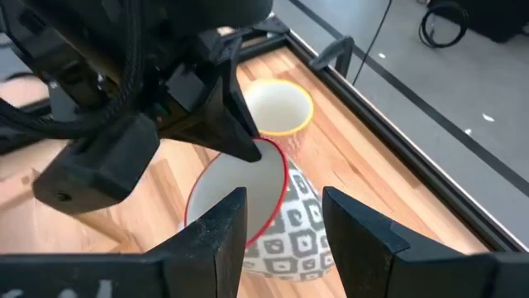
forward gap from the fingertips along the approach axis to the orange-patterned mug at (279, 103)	26.5 centimeters.
